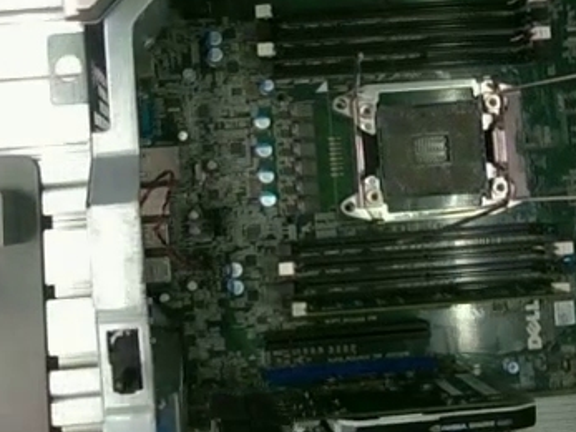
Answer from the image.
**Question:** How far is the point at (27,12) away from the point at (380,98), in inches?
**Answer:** About 8.1 inches.

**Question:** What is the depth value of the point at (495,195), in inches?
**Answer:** About 14.6 inches.

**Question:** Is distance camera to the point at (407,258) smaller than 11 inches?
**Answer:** No.

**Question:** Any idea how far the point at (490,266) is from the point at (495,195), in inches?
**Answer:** About 1.5 inches.

